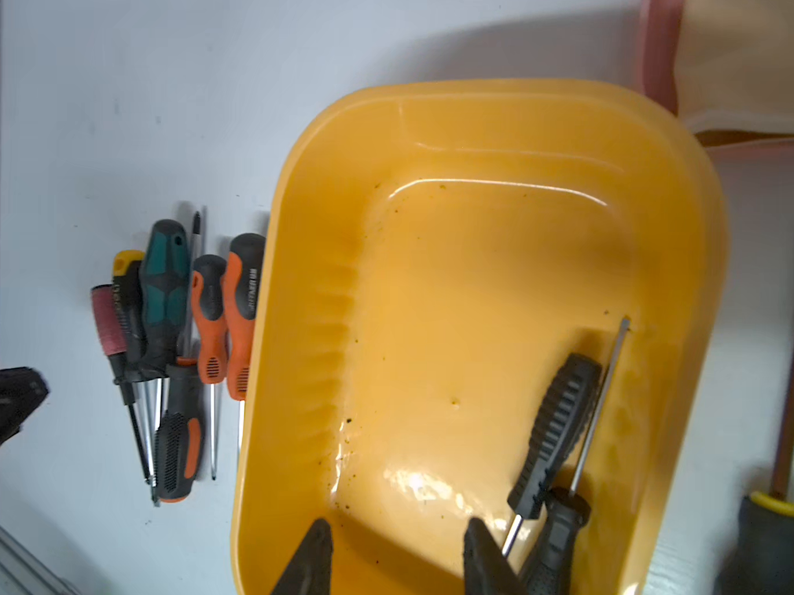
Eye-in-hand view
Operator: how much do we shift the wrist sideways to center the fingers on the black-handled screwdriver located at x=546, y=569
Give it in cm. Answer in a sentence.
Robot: The off-center distance of the black-handled screwdriver located at x=546, y=569 from the gripper centerline is 6.5 centimeters right.
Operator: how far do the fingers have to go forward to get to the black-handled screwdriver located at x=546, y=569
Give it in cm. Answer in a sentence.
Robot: The forward distance from the fingertips along the tool axis to the black-handled screwdriver located at x=546, y=569 is 4.1 centimeters.
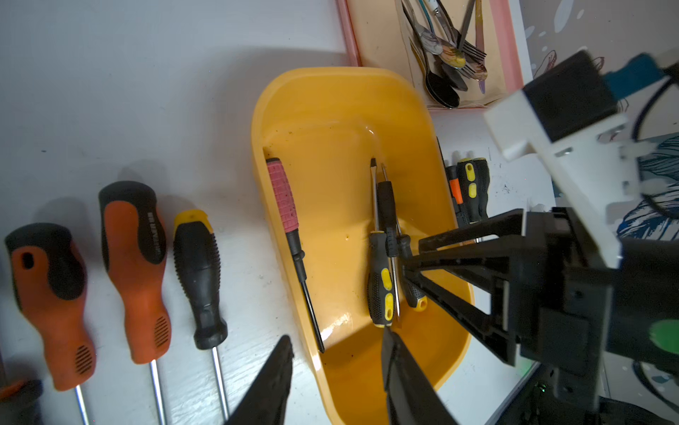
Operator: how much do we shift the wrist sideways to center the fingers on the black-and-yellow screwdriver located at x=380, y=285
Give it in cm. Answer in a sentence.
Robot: The off-center distance of the black-and-yellow screwdriver located at x=380, y=285 from the gripper centerline is 4.0 centimeters right.
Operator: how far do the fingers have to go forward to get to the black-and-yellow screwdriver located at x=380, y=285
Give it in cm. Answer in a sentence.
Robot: The forward distance from the fingertips along the tool axis to the black-and-yellow screwdriver located at x=380, y=285 is 10.5 centimeters.
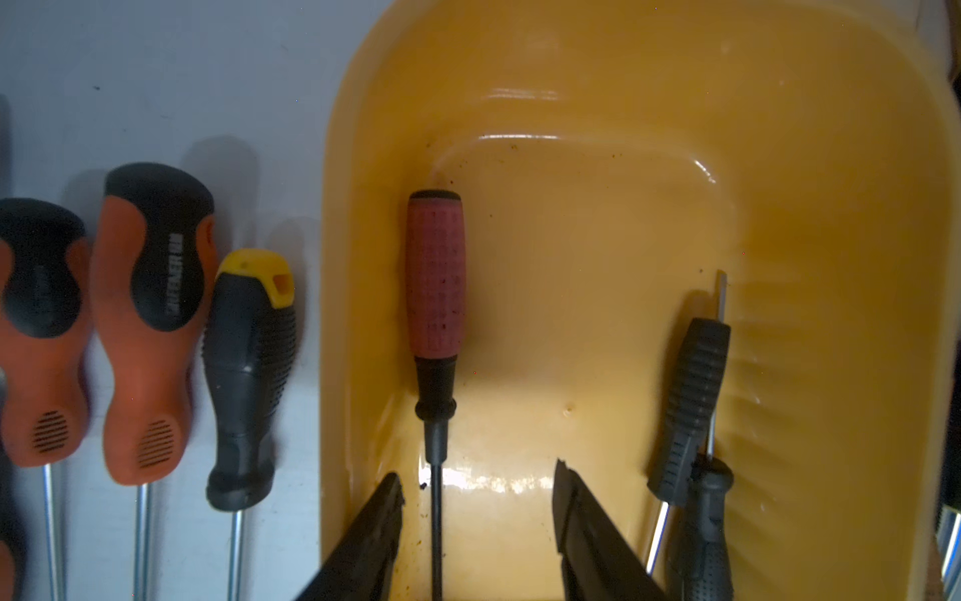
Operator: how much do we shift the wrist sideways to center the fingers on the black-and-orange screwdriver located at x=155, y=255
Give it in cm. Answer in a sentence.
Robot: The off-center distance of the black-and-orange screwdriver located at x=155, y=255 from the gripper centerline is 9.8 centimeters left.
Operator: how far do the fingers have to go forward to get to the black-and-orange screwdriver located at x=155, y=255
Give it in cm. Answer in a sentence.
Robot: The forward distance from the fingertips along the tool axis to the black-and-orange screwdriver located at x=155, y=255 is 3.4 centimeters.
